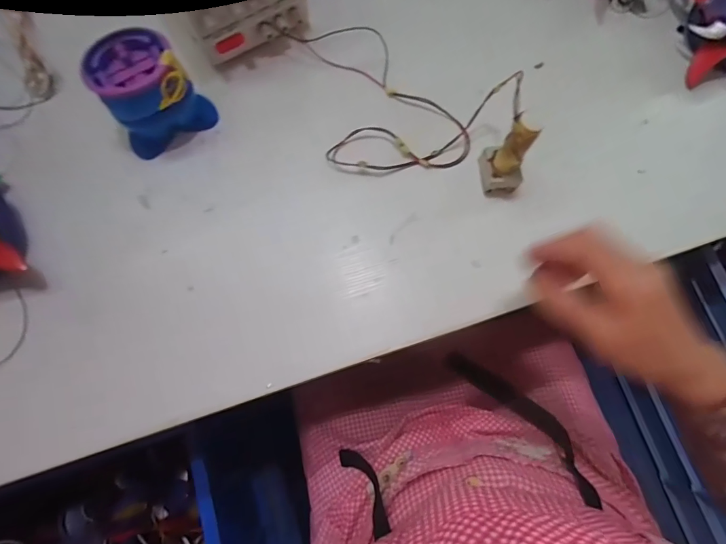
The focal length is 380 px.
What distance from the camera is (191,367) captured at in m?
0.38

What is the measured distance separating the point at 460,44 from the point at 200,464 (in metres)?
0.58

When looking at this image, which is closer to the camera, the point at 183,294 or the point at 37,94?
the point at 183,294

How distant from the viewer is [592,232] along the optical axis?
27.2cm

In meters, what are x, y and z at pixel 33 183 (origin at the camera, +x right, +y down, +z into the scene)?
(-0.336, -0.091, 0.393)

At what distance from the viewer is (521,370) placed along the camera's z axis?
0.52m

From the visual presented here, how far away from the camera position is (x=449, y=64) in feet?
1.43

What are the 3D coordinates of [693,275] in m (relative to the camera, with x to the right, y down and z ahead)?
(0.425, 0.004, 0.494)

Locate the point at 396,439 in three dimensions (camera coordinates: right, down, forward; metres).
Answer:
(0.044, 0.214, 0.492)

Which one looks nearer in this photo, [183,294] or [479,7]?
[183,294]

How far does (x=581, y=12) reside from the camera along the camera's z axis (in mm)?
458

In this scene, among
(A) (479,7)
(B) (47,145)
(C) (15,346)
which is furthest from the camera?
(A) (479,7)

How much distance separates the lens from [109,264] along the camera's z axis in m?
0.38

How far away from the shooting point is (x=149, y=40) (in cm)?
36.1

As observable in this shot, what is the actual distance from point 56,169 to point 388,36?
386 millimetres

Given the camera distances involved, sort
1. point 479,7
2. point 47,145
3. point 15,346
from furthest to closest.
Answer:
1. point 479,7
2. point 47,145
3. point 15,346

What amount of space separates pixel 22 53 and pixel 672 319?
656 mm

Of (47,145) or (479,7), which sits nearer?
(47,145)

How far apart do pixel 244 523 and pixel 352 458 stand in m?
0.24

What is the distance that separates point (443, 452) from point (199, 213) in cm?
36.7

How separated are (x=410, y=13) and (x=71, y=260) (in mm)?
454

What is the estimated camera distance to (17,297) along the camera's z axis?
365mm

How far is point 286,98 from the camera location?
433 mm
